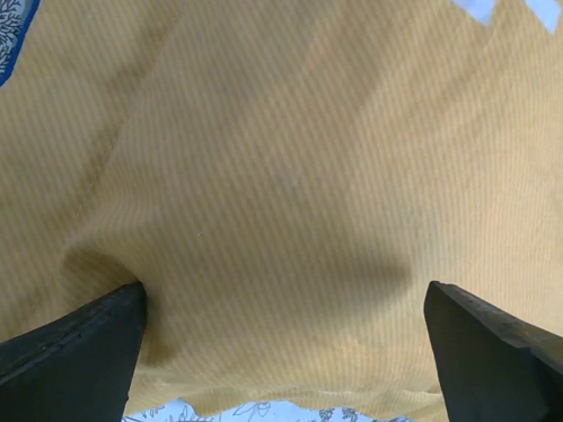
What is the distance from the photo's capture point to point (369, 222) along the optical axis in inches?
5.51

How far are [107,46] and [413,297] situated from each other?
13.2cm

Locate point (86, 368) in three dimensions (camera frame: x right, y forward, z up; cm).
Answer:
(-4.1, 10.1, -3.3)

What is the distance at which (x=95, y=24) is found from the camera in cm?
16.3

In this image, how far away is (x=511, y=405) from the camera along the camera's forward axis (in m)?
0.09

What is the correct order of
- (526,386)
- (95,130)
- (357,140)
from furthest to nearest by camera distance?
1. (95,130)
2. (357,140)
3. (526,386)

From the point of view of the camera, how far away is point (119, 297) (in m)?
0.12

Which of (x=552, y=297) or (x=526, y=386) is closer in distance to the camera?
(x=526, y=386)

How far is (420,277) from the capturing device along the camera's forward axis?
0.16 meters

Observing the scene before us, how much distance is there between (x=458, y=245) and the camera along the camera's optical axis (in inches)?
6.31

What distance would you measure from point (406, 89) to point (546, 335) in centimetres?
7.5

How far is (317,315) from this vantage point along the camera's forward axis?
0.479 ft

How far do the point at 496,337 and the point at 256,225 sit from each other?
67 mm

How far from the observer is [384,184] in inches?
5.48

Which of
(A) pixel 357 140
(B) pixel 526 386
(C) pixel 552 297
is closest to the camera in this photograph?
(B) pixel 526 386

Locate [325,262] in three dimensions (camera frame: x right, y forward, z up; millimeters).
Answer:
(13, 139, -15)

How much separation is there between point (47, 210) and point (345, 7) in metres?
0.11

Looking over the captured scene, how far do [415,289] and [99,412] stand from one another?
10.1cm

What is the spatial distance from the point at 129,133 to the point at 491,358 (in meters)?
0.12

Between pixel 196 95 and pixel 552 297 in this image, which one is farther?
pixel 552 297

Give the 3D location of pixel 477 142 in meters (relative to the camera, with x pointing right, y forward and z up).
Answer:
(0.062, 0.151, 0.021)

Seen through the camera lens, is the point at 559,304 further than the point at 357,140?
Yes

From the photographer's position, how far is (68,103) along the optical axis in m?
0.16
